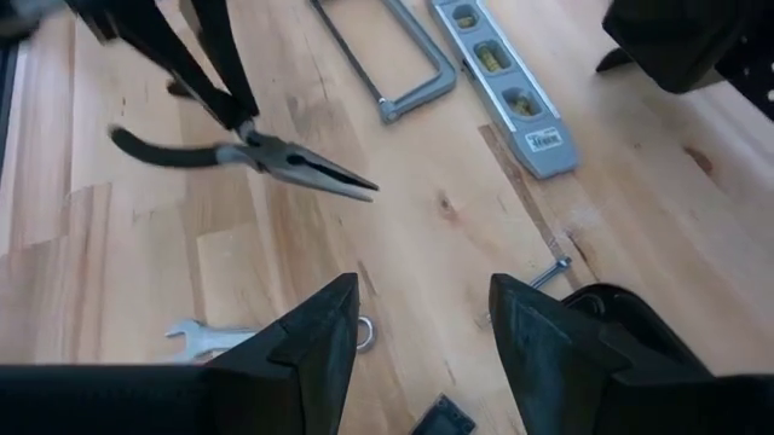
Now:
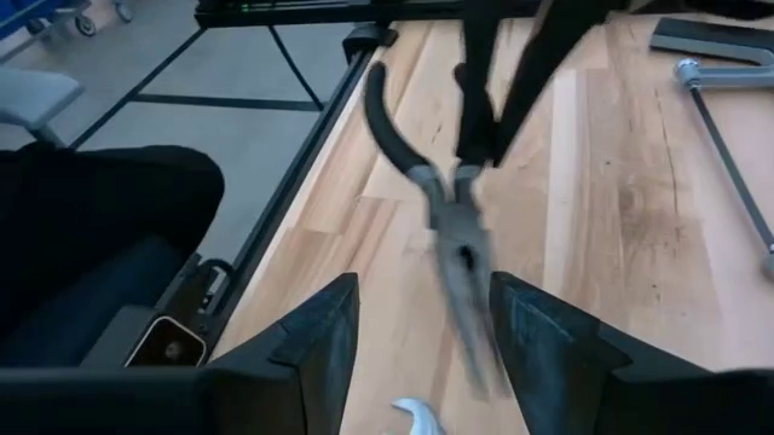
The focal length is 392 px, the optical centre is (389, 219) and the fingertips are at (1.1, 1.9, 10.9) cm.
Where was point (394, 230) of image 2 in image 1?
[117, 206]
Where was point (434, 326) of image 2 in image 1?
[181, 259]
